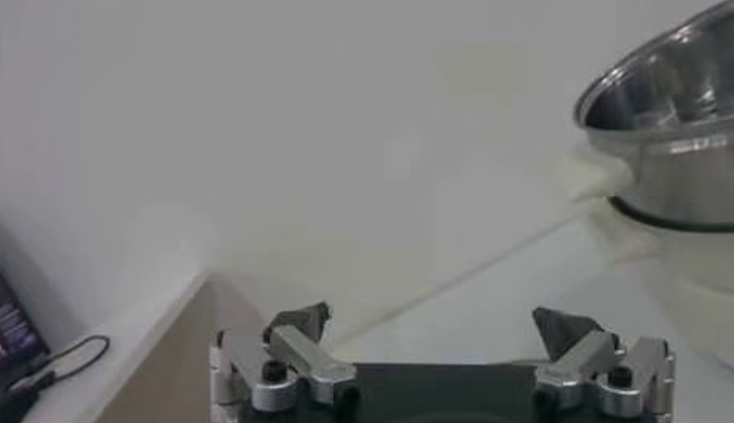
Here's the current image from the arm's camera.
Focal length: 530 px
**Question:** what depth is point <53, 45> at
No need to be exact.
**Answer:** Roughly 0.72 metres.

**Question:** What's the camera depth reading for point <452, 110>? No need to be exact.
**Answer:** Roughly 0.70 metres.

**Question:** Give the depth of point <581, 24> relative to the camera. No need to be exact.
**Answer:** Roughly 0.65 metres.

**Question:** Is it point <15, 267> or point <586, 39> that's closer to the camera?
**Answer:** Point <586, 39>.

